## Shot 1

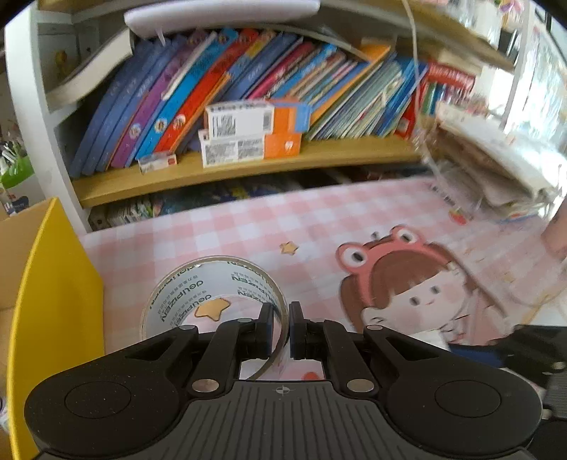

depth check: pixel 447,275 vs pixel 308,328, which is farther pixel 447,275
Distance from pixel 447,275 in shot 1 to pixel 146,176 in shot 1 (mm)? 417
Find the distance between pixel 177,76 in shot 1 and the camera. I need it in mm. 283
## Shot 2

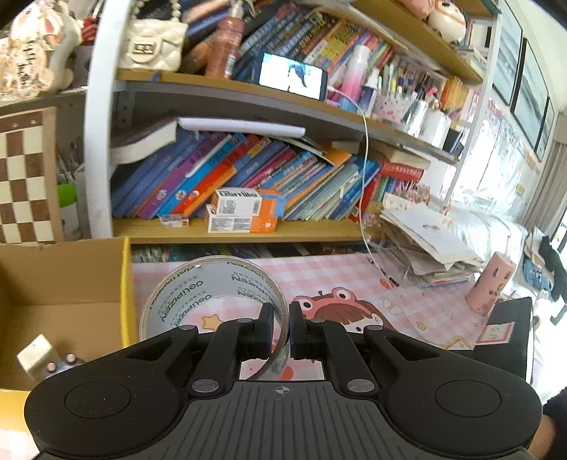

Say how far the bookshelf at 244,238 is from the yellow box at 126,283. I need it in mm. 304
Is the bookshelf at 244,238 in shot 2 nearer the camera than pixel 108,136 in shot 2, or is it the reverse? pixel 108,136 in shot 2
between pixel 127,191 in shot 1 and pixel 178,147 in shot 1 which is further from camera pixel 178,147 in shot 1
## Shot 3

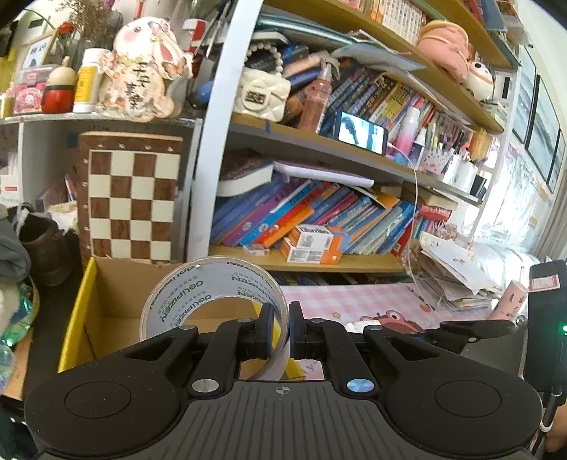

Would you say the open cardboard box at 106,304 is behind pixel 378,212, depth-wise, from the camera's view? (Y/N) N
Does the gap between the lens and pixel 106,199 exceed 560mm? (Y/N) N
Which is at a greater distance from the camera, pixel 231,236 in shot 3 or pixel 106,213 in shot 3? pixel 231,236 in shot 3
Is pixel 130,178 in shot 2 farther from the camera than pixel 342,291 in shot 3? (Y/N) N
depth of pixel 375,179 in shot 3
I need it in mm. 814
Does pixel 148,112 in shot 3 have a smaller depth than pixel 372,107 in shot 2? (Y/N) Y
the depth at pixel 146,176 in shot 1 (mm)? 322
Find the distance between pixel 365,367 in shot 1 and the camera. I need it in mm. 67
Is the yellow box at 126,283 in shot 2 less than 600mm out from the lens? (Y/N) Y
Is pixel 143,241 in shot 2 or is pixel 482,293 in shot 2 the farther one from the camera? pixel 482,293 in shot 2
